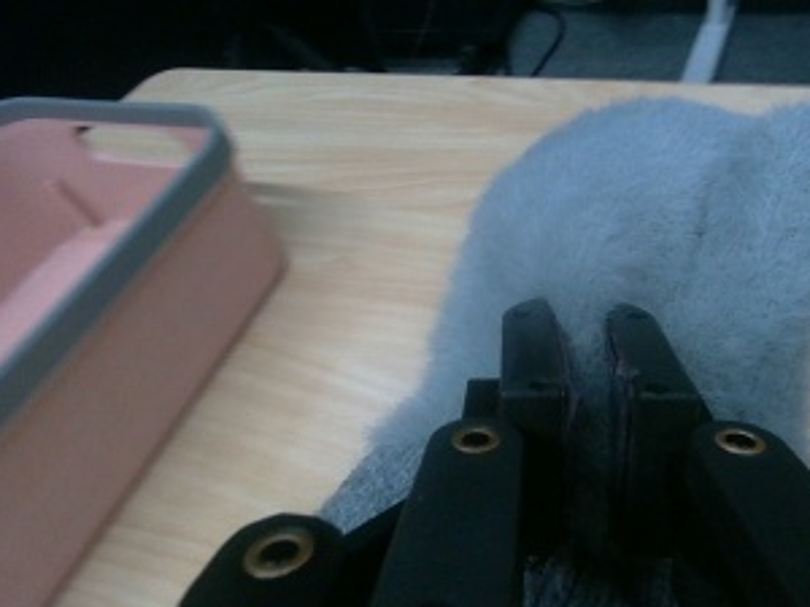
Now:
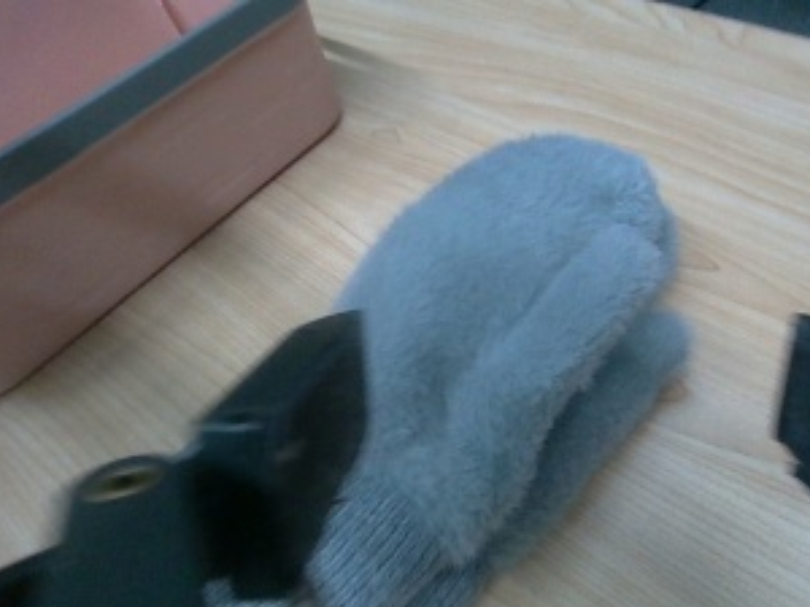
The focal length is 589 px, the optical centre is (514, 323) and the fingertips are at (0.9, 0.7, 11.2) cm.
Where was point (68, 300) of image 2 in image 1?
[42, 555]
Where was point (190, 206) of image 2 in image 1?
[161, 395]
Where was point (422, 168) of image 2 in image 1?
[392, 289]
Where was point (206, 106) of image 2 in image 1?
[160, 291]
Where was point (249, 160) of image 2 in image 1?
[210, 329]
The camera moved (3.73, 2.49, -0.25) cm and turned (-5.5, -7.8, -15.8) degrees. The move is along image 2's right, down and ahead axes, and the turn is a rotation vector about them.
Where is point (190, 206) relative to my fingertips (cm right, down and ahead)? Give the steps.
In image 1: (161, 395)
Lens distortion: small
Without the rotation = (161, 395) rotated by (5.5, 7.8, 15.8) degrees = (263, 254)
Shift in x = 263 − 190 = 73 px
Pixels from centre = 263 − 514 = -251 px
Depth = (focal length × move right − pixels from centre × move ahead) / shift = (589 × 3.73 − (-251) × (-0.25)) / 73 = (2196.97 − 62.75) / 73 = 2134.22 / 73 = 29.2 cm
Right of the camera ≈ -16.2 cm
Down from the camera ≈ -5.9 cm
Offset = (right, down, depth) − fingertips = (-16.2, -5.9, 29.2) − (0.9, 0.7, 11.2) = (-17.1, -6.6, 18.0) cm
Between the fingers? no
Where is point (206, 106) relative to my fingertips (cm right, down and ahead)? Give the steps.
In image 1: (160, 291)
Lens distortion: small
Without the rotation = (160, 291) rotated by (5.5, 7.8, 15.8) degrees = (284, 158)
Shift in x = 284 − 206 = 78 px
Pixels from centre = 284 − 514 = -230 px
Depth = (focal length × move right − pixels from centre × move ahead) / shift = (589 × 3.73 − (-230) × (-0.25)) / 78 = (2196.97 − 57.5) / 78 = 2139.47 / 78 = 27.4 cm
Right of the camera ≈ -14.5 cm
Down from the camera ≈ -10.2 cm
Offset = (right, down, depth) − fingertips = (-14.5, -10.2, 27.4) − (0.9, 0.7, 11.2) = (-15.4, -10.9, 16.2) cm
Between the fingers? no
